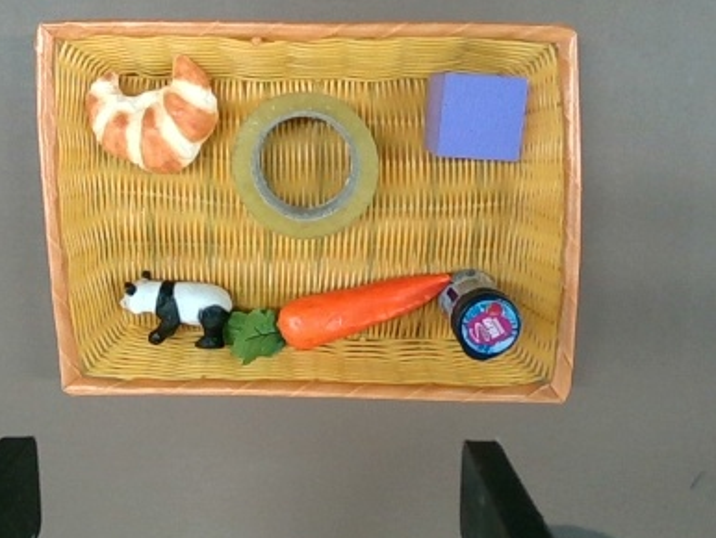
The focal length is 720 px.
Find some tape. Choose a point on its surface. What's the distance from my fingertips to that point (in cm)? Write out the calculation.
Where the fingertips would meet: at (250, 483), depth ≈ 16.4 cm
Tape: at (295, 221), depth ≈ 56.2 cm
Forward = object depth - fingertip depth = 56.2 - 16.4 = 39.8 cm
Right of the fingertips ≈ 1.1 cm
Down from the fingertips ≈ -5.5 cm
Distance = sqrt(forward^2 + right^2 + down^2) = sqrt(39.8^2 + 1.1^2 + (-5.5)^2) = 40.2 cm
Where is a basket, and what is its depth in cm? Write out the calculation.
Pixel: (498, 217)
Opposite edges: (46, 209), (580, 213)
Apparent size = sqrt((580 - 46)^2 + (213 - 209)^2) = 534 px
Physical size ≈ 39.9 cm
Depth = focal length * physical size / apparent size = 720 * 39.9 / 534 = 53.8 cm
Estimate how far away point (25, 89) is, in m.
0.59
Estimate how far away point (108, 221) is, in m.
0.60
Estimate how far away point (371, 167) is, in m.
0.55
